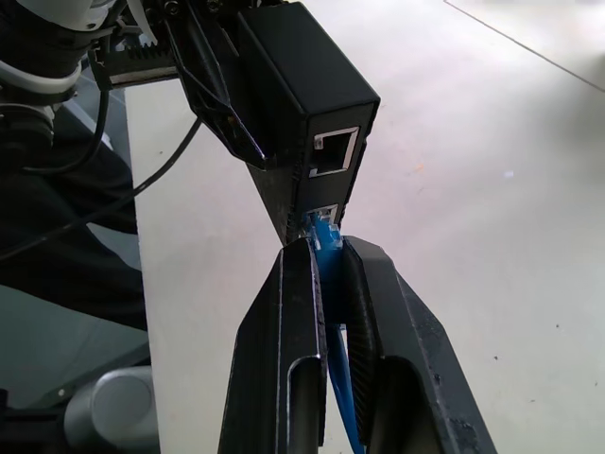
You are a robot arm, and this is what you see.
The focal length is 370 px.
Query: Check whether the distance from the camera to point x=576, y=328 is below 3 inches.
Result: nope
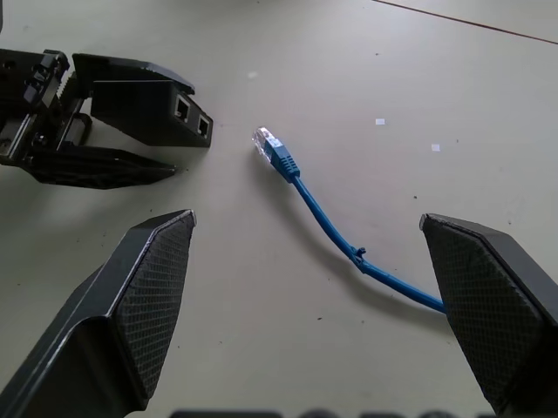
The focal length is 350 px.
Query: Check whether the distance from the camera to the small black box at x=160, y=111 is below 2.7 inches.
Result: nope
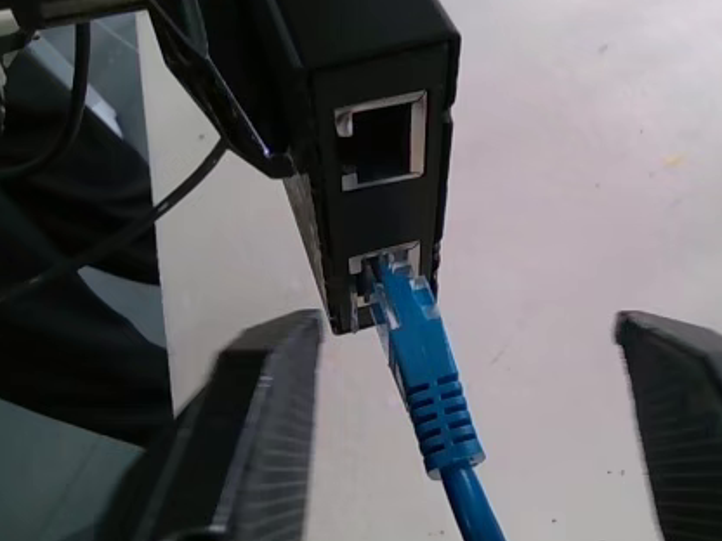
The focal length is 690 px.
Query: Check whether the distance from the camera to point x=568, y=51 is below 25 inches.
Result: yep
